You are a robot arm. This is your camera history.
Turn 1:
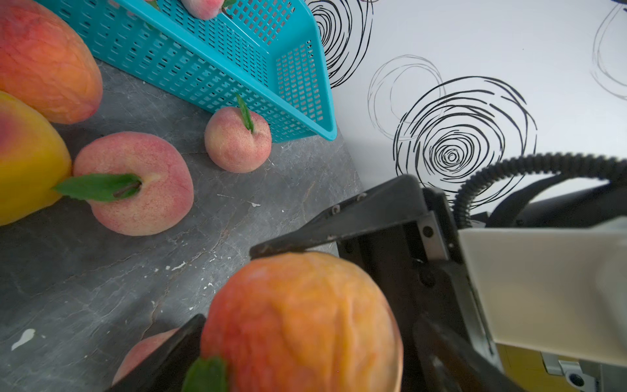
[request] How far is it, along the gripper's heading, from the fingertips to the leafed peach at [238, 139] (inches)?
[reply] 7.2 in or so.
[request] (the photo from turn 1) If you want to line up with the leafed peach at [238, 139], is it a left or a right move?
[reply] Looks like left.
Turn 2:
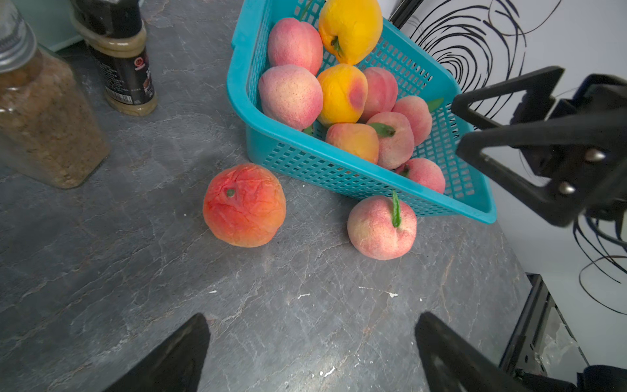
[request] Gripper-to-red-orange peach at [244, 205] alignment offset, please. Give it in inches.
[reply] About 2.1 in left and 0.2 in up.
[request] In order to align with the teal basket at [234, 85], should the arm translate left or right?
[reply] Hmm, left.
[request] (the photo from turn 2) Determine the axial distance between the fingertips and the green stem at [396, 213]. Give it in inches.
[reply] It's 6.0 in.
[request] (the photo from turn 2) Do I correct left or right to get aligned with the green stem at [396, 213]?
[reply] Right.
